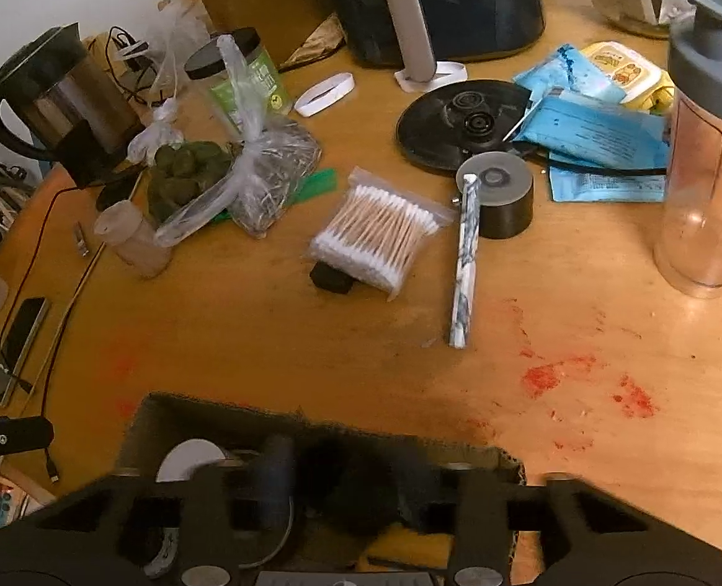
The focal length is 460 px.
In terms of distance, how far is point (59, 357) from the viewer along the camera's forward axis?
1.221 feet

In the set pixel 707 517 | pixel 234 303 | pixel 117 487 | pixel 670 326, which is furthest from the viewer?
pixel 234 303

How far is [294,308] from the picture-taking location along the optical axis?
13.27 inches

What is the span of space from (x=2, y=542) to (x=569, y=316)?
0.302 m

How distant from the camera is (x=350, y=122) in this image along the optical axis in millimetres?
454

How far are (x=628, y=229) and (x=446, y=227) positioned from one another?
0.140 meters

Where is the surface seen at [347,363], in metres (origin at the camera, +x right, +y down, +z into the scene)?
(-0.009, 0.046, 0.300)

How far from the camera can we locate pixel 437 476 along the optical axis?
90 millimetres

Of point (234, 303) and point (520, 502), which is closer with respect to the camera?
point (520, 502)

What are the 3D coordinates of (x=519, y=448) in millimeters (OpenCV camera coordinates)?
(91, 87, 240)

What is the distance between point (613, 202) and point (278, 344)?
0.914 ft

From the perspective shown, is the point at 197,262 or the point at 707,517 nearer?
the point at 707,517

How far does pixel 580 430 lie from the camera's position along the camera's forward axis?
23.7 cm

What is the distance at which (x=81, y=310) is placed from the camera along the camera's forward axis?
1.307 ft

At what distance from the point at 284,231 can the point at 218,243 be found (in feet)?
0.210

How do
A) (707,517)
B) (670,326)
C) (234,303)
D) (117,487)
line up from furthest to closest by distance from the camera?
(234,303)
(670,326)
(707,517)
(117,487)

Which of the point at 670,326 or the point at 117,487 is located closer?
the point at 117,487

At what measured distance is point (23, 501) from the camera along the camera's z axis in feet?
0.857

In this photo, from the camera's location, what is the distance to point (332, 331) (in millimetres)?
317

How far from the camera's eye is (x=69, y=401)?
1.113ft

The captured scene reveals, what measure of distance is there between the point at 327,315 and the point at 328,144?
20.2 cm

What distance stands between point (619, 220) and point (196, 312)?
13.49 inches

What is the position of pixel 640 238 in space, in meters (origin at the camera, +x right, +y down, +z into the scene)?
(0.205, -0.044, 0.294)
